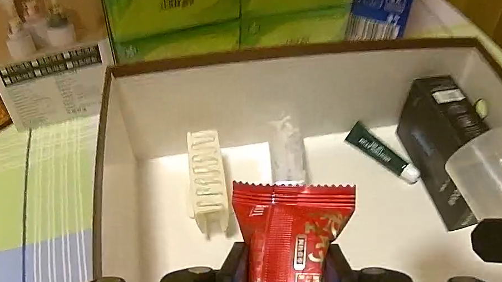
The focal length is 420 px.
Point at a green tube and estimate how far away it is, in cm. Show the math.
Location: (359, 135)
Edges: (350, 130), (419, 177)
Size in pixels = sqrt((419 - 350)^2 + (177 - 130)^2) = 83 px
True size: about 8.4 cm
Distance from the camera = focal length * true size / size in pixels = 420 * 8.4 / 83 = 42.5 cm
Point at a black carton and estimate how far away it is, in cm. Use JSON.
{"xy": [440, 120], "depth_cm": 34.7}
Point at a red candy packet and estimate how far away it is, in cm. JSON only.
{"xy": [289, 226], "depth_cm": 14.8}
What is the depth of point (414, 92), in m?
0.378
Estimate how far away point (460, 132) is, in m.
0.333
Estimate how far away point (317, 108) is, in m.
0.390
